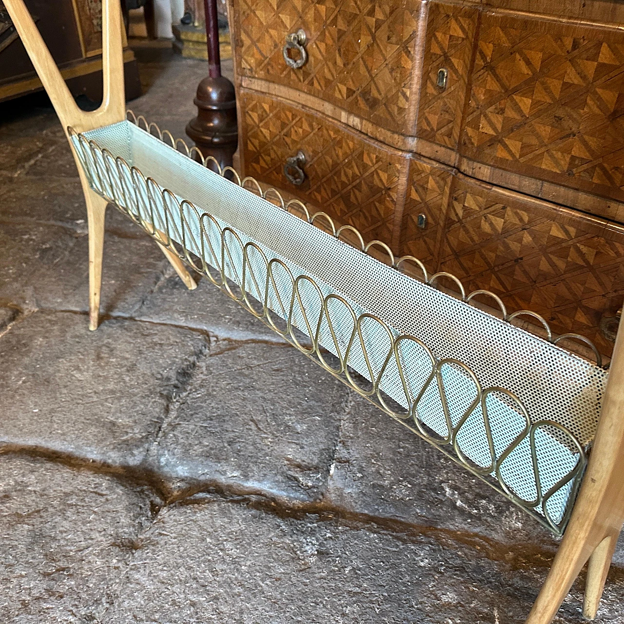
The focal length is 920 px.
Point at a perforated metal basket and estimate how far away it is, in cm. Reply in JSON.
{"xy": [369, 320], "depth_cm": 130.7}
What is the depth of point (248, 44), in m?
1.912
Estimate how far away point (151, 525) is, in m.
1.469
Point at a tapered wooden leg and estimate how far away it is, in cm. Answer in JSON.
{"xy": [95, 253], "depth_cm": 176.2}
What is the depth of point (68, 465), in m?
1.561
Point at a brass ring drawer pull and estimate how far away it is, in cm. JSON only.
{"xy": [298, 46], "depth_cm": 177.8}
